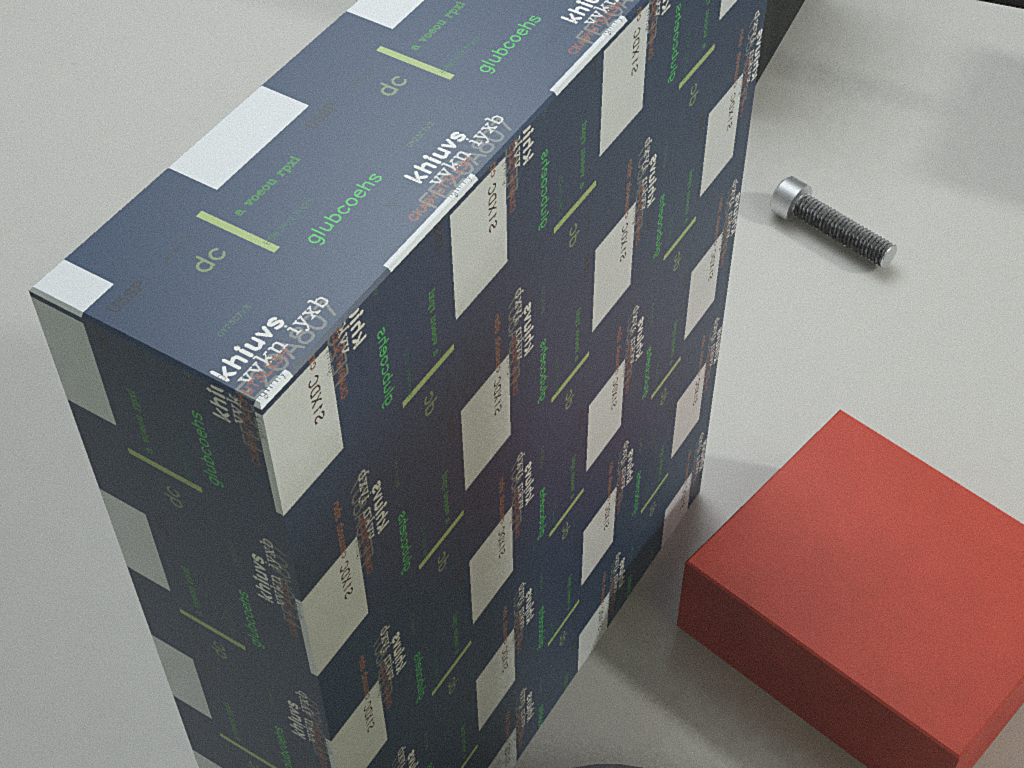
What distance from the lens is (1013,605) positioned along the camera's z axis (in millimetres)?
527

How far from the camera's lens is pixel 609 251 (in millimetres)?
408

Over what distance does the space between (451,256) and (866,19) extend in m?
0.55

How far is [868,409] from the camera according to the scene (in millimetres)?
639

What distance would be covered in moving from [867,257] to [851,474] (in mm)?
154

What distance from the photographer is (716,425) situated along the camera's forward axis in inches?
24.97

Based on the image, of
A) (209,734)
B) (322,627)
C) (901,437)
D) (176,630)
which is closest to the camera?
(322,627)

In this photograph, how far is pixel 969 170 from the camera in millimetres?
732

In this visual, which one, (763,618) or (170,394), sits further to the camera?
(763,618)

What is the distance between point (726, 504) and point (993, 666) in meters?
0.13

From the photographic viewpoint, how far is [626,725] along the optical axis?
1.795 feet

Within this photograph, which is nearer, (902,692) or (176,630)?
(176,630)

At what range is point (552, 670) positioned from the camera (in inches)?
20.85

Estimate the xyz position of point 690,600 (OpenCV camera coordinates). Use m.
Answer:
(0.063, 0.077, 0.554)

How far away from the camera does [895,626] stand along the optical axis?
52.2 cm

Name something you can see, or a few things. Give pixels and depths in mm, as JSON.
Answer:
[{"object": "bolt", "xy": [829, 221], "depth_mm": 692}]

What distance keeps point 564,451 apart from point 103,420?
156 mm

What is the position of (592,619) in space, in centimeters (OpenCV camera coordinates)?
(2.8, 8.3, 54.8)
